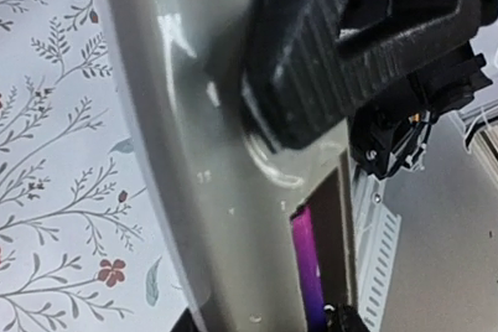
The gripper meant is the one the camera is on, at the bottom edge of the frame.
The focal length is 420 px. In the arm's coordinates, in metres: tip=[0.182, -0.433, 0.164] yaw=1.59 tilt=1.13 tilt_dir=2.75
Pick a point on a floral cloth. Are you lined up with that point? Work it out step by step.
Floral cloth: at (27, 291)
Going straight down, the gripper lands at: (269, 327)
Error right in the image ≈ -0.030 m
Error up in the image ≈ 0.011 m
Image right, in the arm's axes = (cos(yaw), sin(yaw)) = (cos(1.59), sin(1.59)) = (-0.019, 1.000)
Image up, in the arm's axes = (-sin(yaw), cos(yaw)) = (-1.000, -0.019)
Move = error right · image right + error up · image up = -0.030 · (-0.019, 1.000) + 0.011 · (-1.000, -0.019) = (-0.010, -0.030) m
New position = tip + move = (0.182, -0.433) + (-0.010, -0.030) = (0.172, -0.463) m
Length of the move = √((-0.010)² + (-0.030)²) = 0.032 m
Lined up (within 0.02 m)? 0.032 ≥ 0.02, so no
